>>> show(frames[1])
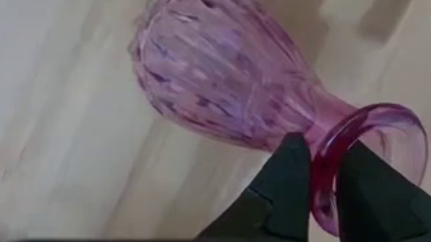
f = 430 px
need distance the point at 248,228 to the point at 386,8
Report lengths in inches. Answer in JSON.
{"value_in": 8}

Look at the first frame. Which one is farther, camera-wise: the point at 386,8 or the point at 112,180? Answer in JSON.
{"value": "point at 112,180"}

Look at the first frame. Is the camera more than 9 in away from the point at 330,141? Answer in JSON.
{"value": false}

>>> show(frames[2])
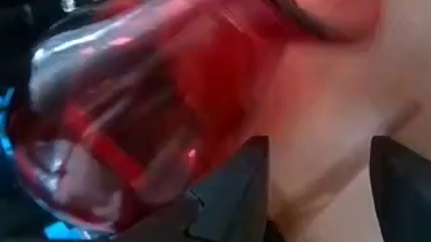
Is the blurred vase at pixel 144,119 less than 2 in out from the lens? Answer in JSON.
{"value": false}

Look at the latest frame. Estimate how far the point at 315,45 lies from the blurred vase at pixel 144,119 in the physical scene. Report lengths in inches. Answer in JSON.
{"value_in": 2}

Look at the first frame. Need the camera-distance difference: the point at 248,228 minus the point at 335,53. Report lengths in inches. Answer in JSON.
{"value_in": -7}

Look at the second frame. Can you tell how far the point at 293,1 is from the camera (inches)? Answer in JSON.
{"value_in": 4}

